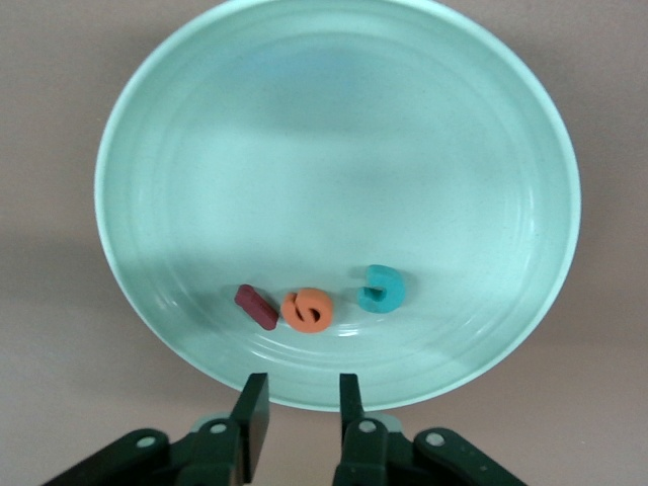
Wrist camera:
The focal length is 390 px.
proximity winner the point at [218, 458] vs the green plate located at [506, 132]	The point at [218, 458]
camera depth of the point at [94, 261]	0.21 m
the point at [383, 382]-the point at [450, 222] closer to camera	The point at [450, 222]
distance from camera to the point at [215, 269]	0.20 m
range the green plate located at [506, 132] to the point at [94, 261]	0.21 m
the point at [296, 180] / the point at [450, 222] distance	0.07 m
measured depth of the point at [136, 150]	0.16 m
